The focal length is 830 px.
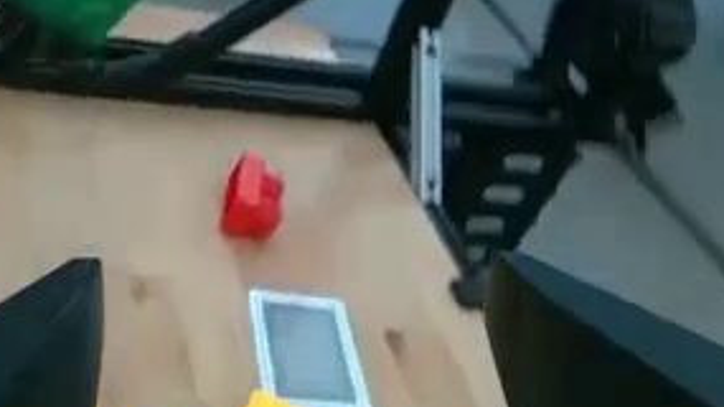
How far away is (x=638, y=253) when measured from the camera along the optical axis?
8.332 feet

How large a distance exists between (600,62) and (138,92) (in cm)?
46.8

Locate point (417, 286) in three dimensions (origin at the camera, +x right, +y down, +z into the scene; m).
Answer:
(0.038, 0.060, 0.634)

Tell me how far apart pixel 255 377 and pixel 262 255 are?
111 mm

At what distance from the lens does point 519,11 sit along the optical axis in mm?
3686

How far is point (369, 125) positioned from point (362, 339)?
27.7cm

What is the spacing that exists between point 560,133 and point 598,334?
2.711ft

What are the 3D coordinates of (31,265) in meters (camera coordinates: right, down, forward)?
(-0.211, 0.041, 0.505)

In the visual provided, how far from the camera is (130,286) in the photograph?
1.721ft

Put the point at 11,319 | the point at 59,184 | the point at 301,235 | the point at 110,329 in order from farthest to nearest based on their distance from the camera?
the point at 301,235, the point at 59,184, the point at 110,329, the point at 11,319

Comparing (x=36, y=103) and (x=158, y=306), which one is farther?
(x=36, y=103)

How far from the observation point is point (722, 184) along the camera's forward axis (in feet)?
10.114

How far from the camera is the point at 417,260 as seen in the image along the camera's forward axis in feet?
2.153

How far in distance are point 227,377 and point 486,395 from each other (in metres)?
0.177

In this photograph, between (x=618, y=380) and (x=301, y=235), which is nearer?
(x=618, y=380)

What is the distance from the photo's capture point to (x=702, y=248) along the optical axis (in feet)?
8.805

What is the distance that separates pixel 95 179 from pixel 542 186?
1.651ft

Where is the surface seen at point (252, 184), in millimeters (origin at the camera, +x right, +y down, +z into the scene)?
(-82, -14, 602)

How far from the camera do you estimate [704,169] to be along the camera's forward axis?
10.237ft

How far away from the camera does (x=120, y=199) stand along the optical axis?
58.3 centimetres

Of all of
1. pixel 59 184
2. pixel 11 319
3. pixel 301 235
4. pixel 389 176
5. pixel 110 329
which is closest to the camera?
pixel 11 319

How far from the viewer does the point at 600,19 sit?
0.855 metres
